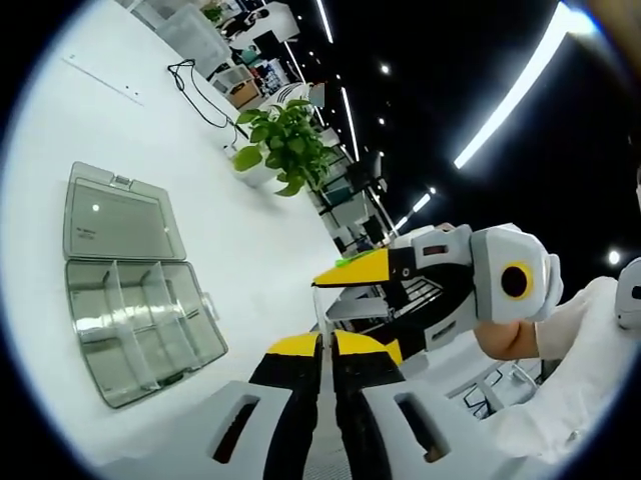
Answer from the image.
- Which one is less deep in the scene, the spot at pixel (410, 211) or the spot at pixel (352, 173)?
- The spot at pixel (352, 173).
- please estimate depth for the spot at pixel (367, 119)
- 14.8ft.
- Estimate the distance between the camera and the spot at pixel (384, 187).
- 18.5ft.
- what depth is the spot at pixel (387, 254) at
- 0.4ft.
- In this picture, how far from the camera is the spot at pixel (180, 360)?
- 0.5ft.
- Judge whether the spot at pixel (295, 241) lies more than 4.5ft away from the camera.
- No.
